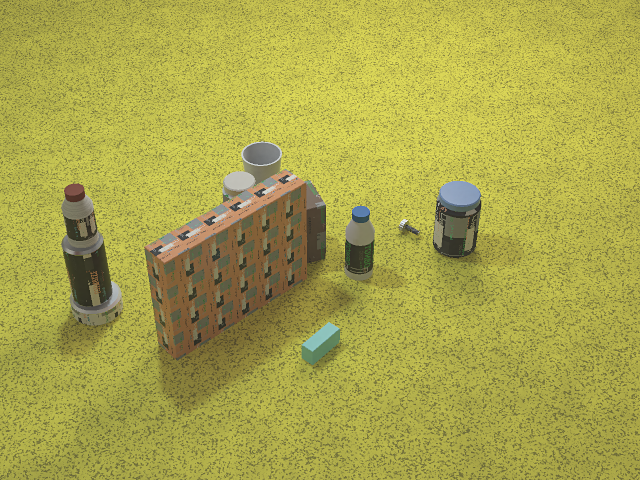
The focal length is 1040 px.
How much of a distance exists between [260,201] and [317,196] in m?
0.176

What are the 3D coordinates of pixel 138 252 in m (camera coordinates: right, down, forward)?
(-0.325, 0.022, 1.861)

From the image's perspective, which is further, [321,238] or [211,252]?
[321,238]

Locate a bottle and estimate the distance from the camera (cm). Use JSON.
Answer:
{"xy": [79, 217], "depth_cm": 159.3}

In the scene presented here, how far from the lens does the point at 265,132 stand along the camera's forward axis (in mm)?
2140

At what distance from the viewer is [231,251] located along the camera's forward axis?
63.88 inches

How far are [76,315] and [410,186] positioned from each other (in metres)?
0.684

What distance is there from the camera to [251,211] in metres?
1.614

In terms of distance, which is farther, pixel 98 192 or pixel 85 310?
pixel 98 192

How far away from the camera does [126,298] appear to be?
5.814 ft

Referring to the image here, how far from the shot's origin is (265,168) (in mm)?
1888

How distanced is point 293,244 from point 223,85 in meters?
0.664

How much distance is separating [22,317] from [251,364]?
0.402m

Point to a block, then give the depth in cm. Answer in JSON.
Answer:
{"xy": [320, 343], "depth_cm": 165.0}

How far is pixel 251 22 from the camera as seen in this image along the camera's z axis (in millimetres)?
2479

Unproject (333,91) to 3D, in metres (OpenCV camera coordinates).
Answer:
(0.029, -0.322, 2.255)

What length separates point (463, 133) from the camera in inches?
84.19

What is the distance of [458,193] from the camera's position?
1.794 metres

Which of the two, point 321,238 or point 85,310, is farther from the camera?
point 321,238
